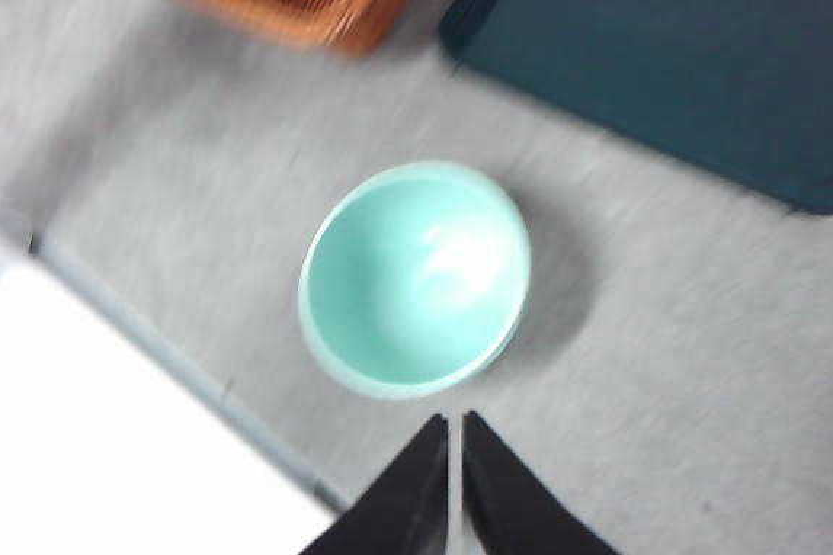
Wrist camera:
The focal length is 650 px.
Q1. Left or right of the gripper: the pale green bowl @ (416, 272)? Use a full sentence.
A1. Aligning the TCP with the pale green bowl requires a shift to the left.

Q2. For this image, determine the depth of the pale green bowl. Use a full sentence.
A2. The pale green bowl is at a depth of 384 mm.

